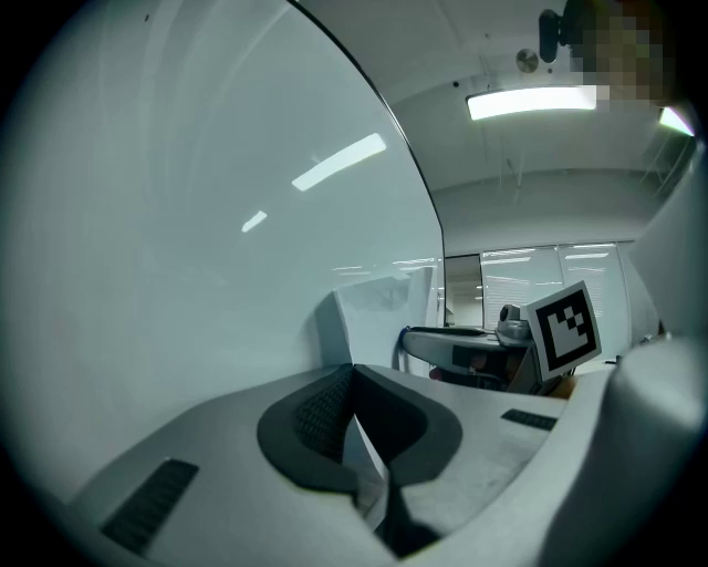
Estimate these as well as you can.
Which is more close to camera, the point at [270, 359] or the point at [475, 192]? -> point at [270, 359]
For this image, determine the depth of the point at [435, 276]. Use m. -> 0.412
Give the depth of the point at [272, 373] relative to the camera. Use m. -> 0.069
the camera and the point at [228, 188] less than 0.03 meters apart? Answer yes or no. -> No.
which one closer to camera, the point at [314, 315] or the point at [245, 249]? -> point at [245, 249]
